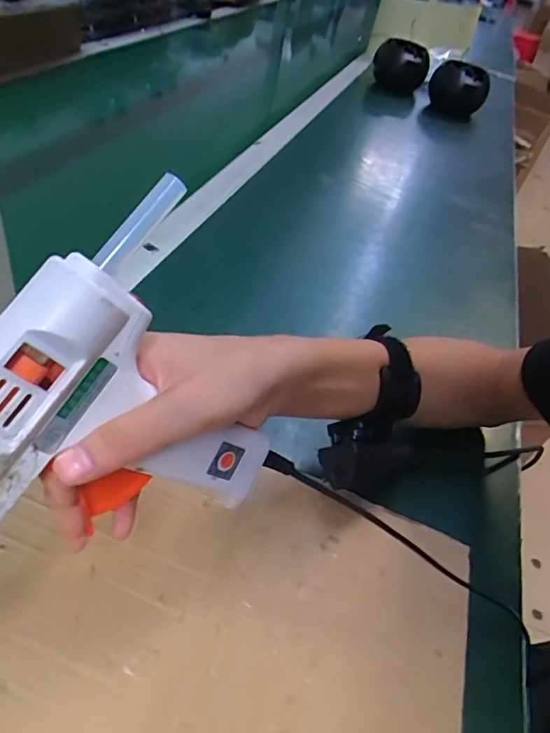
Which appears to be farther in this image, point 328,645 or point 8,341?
point 328,645

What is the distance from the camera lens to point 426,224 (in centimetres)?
75.1

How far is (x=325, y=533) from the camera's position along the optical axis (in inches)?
13.80

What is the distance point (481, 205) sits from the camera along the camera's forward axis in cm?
83.6

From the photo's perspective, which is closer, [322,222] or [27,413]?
[27,413]

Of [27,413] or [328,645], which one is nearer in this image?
[27,413]

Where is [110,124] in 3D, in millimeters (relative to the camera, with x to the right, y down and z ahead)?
(-380, -557, 1169)

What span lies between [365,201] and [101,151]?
765 mm

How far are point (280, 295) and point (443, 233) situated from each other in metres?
0.311

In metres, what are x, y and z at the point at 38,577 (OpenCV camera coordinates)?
(-0.137, 0.122, 0.294)

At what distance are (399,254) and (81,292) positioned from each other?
55.3 centimetres

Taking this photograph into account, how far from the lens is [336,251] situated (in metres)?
0.626

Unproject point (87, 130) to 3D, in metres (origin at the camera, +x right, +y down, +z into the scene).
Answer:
(-0.420, -0.528, 1.135)

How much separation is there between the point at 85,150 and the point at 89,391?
114.0 centimetres

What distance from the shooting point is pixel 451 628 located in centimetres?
32.3

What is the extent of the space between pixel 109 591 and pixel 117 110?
1158mm

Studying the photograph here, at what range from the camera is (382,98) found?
109.3 cm

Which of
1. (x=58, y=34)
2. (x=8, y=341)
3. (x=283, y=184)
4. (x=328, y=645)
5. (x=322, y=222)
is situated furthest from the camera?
(x=58, y=34)

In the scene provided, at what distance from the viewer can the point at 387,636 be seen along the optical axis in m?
0.315

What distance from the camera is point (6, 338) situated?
0.616ft

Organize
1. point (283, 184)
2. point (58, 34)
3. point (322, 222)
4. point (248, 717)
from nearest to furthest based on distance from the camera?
1. point (248, 717)
2. point (322, 222)
3. point (283, 184)
4. point (58, 34)

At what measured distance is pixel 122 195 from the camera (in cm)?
129.7
